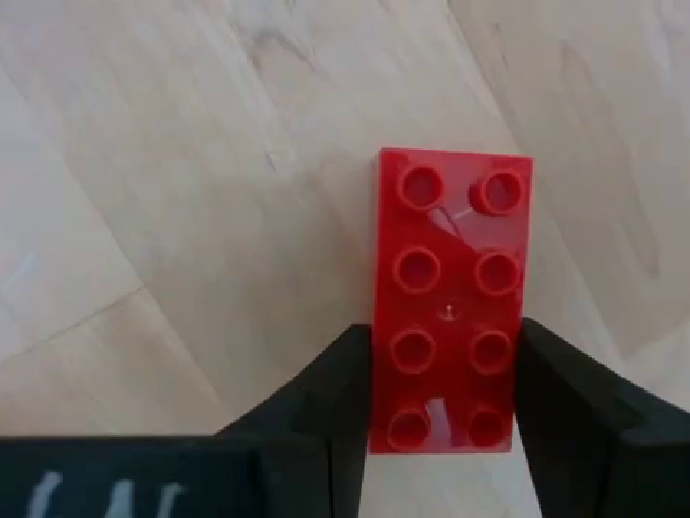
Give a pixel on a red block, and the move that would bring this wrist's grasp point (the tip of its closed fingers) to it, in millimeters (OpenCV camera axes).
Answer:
(449,300), offset (0, -11, -19)

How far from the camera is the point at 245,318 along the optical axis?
0.330 ft

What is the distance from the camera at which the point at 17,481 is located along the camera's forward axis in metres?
0.039

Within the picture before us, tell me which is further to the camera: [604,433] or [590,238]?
[590,238]

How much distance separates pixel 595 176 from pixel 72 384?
12.0 cm

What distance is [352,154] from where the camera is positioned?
0.097 metres

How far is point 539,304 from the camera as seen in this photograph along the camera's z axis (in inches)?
3.95

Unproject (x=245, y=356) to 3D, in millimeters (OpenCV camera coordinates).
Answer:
(-21, 21, 101)

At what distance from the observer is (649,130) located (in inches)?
3.80

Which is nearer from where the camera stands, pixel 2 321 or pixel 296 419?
pixel 296 419

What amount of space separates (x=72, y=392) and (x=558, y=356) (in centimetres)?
9.8

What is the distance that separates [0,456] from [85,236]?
0.225ft

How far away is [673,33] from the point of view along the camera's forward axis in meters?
0.095

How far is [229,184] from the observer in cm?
9.8

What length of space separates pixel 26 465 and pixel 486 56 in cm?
9.8

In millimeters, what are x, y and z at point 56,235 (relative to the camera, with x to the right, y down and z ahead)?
(-58, -5, 99)

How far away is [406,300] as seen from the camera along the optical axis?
0.292 feet
